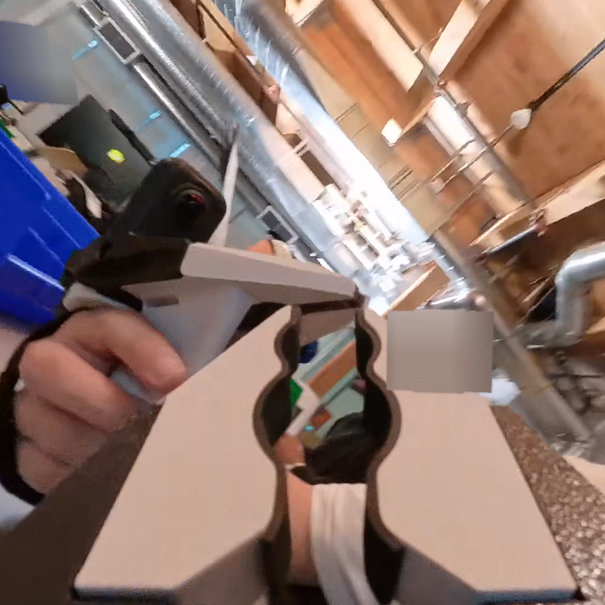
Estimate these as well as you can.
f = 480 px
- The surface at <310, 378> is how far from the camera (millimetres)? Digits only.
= 3497
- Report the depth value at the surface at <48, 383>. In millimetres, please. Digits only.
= 180
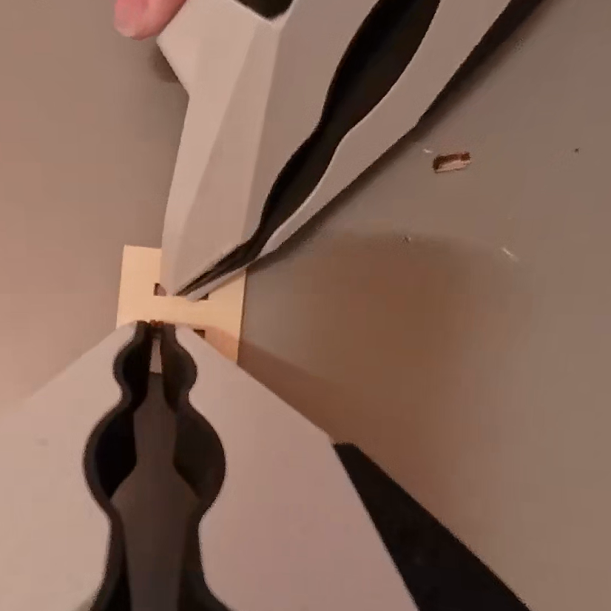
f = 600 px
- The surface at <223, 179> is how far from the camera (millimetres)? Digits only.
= 124
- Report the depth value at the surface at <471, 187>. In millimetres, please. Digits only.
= 178
